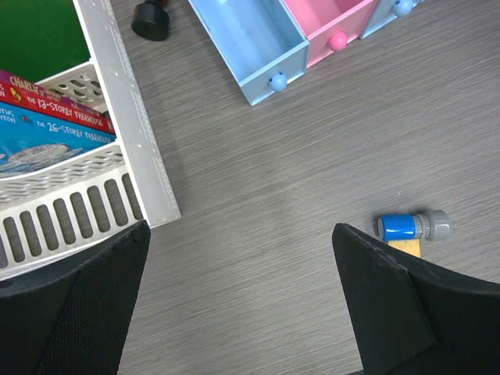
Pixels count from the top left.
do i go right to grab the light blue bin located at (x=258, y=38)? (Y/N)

Y

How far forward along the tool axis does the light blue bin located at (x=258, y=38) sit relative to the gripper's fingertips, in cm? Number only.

28.2

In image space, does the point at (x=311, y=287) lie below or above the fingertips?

below

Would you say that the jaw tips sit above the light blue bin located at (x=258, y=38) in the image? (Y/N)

N

